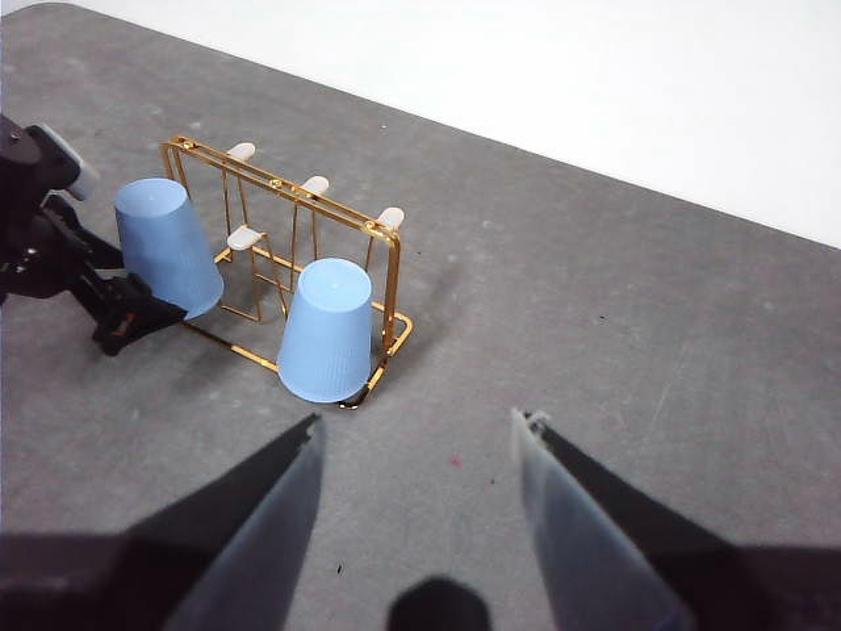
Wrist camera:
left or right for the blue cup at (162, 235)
Aligning the TCP with the blue cup at (162, 235) requires a shift to the left.

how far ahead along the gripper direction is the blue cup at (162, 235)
Counting only the direction the gripper points, the blue cup at (162, 235) is ahead of the jaw tips by 345 mm.

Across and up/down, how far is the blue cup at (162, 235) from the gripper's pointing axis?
To line the gripper up with the blue cup at (162, 235) in its own frame, it should move 211 mm to the left and 40 mm down.

